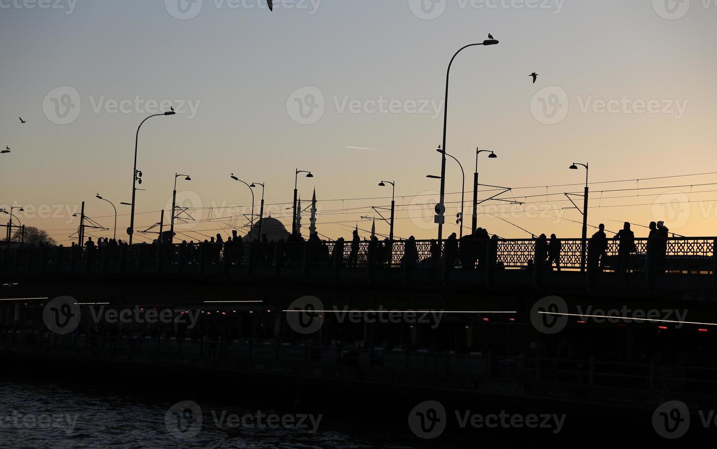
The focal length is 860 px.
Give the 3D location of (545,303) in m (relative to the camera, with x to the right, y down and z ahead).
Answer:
(6.49, 2.73, 29.80)

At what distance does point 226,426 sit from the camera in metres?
31.8

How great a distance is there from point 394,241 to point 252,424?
872cm

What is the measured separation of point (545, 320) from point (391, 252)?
6300mm

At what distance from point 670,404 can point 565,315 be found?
6827 mm

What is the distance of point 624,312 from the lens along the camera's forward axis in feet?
92.0

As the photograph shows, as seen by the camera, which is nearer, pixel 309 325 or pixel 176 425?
pixel 176 425

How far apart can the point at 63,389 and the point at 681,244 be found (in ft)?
102

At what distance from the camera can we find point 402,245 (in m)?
31.9

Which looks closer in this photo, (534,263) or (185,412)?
(534,263)

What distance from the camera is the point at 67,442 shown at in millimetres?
28547

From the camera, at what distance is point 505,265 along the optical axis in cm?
2881

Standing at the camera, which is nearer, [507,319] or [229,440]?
[229,440]

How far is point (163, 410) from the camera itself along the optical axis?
35625 millimetres

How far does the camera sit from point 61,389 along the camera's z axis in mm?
42750

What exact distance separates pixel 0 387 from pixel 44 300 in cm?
2132

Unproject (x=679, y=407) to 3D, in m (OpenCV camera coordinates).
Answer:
(9.09, 5.17, 24.27)

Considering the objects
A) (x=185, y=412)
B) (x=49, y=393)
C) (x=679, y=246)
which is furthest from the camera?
(x=49, y=393)

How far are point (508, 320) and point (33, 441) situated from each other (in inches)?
756

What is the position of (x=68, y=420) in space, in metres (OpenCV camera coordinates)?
(-11.09, 7.52, 32.84)

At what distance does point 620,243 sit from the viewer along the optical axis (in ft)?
85.0

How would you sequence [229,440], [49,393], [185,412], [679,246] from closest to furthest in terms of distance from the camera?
[679,246], [229,440], [185,412], [49,393]

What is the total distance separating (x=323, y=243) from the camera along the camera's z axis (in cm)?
3434
